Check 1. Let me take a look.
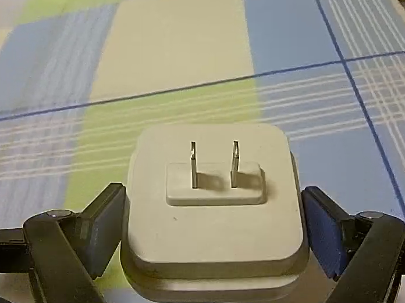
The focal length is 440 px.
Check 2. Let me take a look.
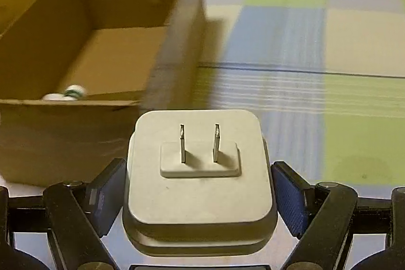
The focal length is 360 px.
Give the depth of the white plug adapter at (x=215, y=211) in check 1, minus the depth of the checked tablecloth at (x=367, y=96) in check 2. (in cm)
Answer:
-29.3 cm
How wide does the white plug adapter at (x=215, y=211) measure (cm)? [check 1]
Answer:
around 4.9 cm
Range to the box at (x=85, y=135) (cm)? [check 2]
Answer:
around 28.2 cm
